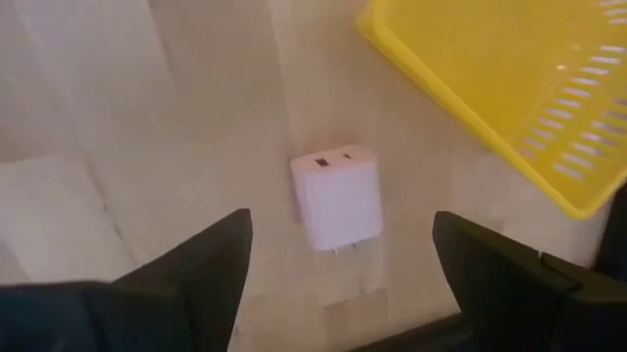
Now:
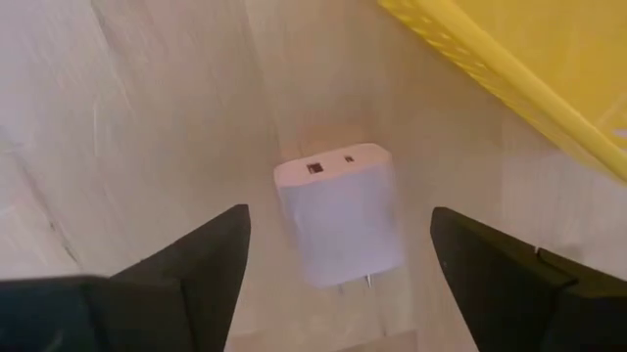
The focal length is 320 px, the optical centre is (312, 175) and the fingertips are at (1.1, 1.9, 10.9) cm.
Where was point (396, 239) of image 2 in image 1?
[377, 213]
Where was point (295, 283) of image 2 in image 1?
[298, 250]
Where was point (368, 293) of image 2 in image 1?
[353, 257]
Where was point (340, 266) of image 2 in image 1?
[340, 234]
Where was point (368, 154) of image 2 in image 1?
[361, 153]
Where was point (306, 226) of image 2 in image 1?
[316, 205]
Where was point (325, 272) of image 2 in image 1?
[326, 238]
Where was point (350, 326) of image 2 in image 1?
[337, 285]
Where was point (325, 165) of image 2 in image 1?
[329, 160]
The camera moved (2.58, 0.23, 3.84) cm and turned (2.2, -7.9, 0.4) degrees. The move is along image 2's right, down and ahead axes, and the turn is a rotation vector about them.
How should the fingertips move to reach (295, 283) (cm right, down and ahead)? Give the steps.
Match in image 1: (298, 250)
Lens distortion: small
With the camera's turn undone = (298, 250) rotated by (-2.2, 7.9, -0.4) degrees = (343, 263)
Parallax in x = 343 - 295 = 48 px
Pixels from centre = 343 - 312 = 31 px
Depth = (focal length * move right - pixels from centre * move ahead) / parallax = (320 * 2.58 - 31 * 3.84) / 48 = (825.6 - 119.04) / 48 = 706.56 / 48 = 14.7 cm
Right of the camera = (x - centre x) * depth / focal length = (295 - 312) * 14.7 / 320 = -0.8 cm
Down from the camera = (y - centre y) * depth / focal length = (283 - 175) * 14.7 / 320 = 5.0 cm
Offset = (right, down, depth) - fingertips = (-0.8, 5.0, 14.7) - (1.1, 1.9, 10.9) = (-1.9, 3.1, 3.8) cm
Between the fingers? no
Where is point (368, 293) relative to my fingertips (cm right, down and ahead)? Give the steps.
Match in image 1: (353, 257)
Lens distortion: small
With the camera's turn undone = (353, 257) rotated by (-2.2, 7.9, -0.4) degrees = (400, 272)
Parallax in x = 400 - 368 = 32 px
Pixels from centre = 400 - 312 = 88 px
Depth = (focal length * move right - pixels from centre * move ahead) / parallax = (320 * 2.58 - 88 * 3.84) / 32 = (825.6 - 337.92) / 32 = 487.68 / 32 = 15.2 cm
Right of the camera = (x - centre x) * depth / focal length = (368 - 312) * 15.2 / 320 = 2.7 cm
Down from the camera = (y - centre y) * depth / focal length = (293 - 175) * 15.2 / 320 = 5.6 cm
Offset = (right, down, depth) - fingertips = (2.7, 5.6, 15.2) - (1.1, 1.9, 10.9) = (1.6, 3.7, 4.3) cm
Between the fingers? no
